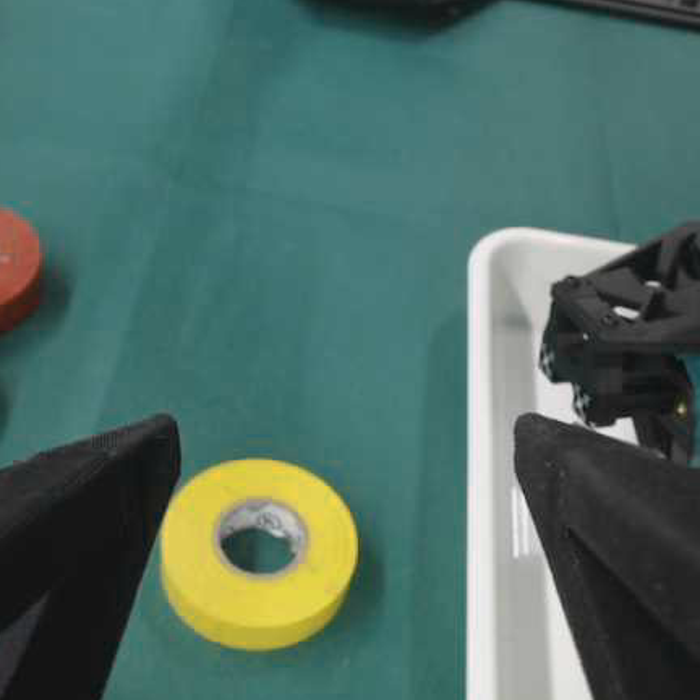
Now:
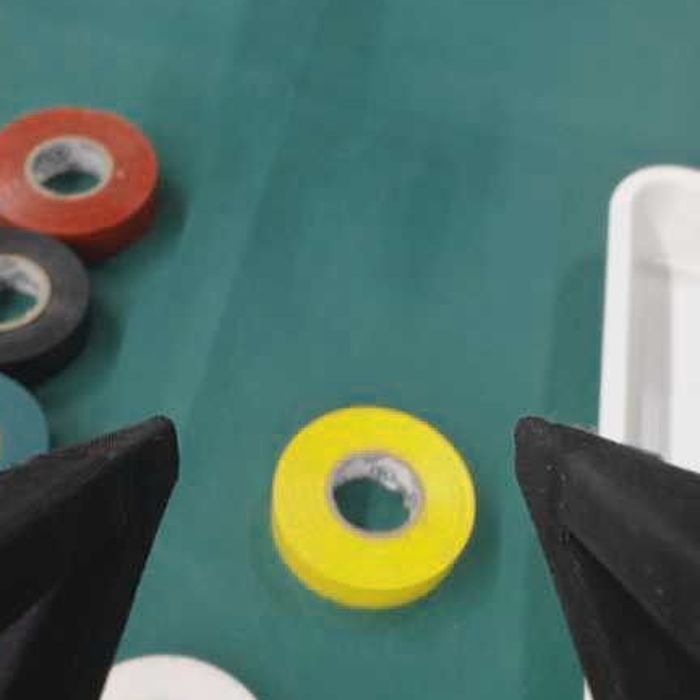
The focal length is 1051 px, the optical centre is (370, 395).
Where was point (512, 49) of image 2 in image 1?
[376, 138]
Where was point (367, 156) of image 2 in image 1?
[243, 236]
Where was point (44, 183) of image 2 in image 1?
out of view
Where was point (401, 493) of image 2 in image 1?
[286, 539]
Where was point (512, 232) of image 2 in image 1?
[383, 298]
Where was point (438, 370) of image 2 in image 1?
[318, 425]
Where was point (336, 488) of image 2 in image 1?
[223, 537]
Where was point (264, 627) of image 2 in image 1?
[158, 675]
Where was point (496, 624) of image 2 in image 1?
[385, 657]
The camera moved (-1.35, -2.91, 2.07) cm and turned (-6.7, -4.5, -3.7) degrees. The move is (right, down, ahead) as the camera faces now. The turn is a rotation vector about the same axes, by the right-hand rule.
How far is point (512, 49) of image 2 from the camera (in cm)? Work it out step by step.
Same point in image 1: (376, 138)
Lens distortion: small
With the camera's turn undone = (376, 138) rotated by (6.7, 4.5, 3.7) degrees = (482, 6)
Disparity in y = 6 - 49 = -43 px
Pixels from centre = 6 - 395 = -389 px
Depth = (focal length × move down - pixels from centre × move ahead) / disparity = (1051 × (-2.91) - (-389) × 2.07) / (-43) = (-3058.41 - (-805.23)) / (-43) = -2253.18 / (-43) = 52.4 cm
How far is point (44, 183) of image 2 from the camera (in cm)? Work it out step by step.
Same point in image 1: out of view, so can't triangulate
Depth by eye ≈ 43.6 cm
